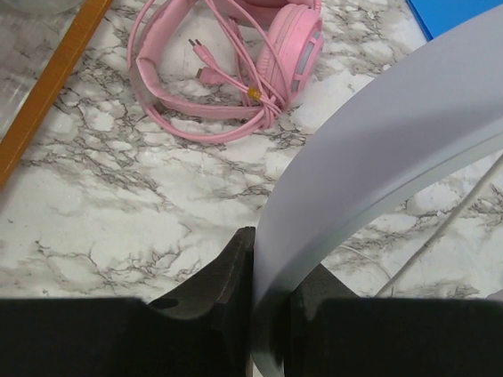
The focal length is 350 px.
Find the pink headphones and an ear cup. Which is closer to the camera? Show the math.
Pink headphones: at (279, 1), depth ≈ 36.2 cm
Ear cup: at (296, 36), depth ≈ 32.8 cm
Depths: 32.8 < 36.2
Closer: ear cup
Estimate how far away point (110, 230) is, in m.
0.384
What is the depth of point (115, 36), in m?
0.385
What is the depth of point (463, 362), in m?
0.030
